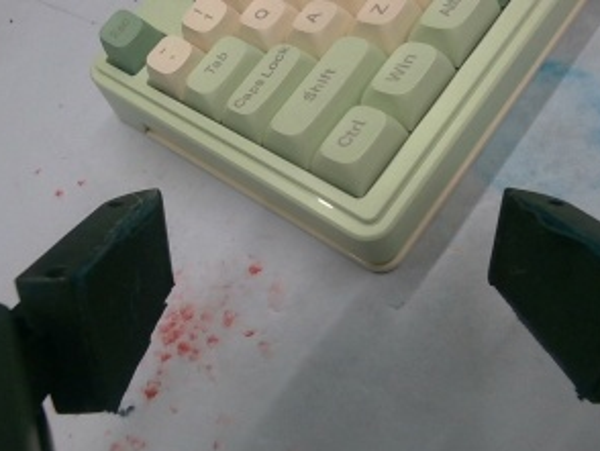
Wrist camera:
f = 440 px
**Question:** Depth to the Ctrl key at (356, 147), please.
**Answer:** 11.4 cm

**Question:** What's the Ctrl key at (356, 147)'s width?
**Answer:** 2.3 cm

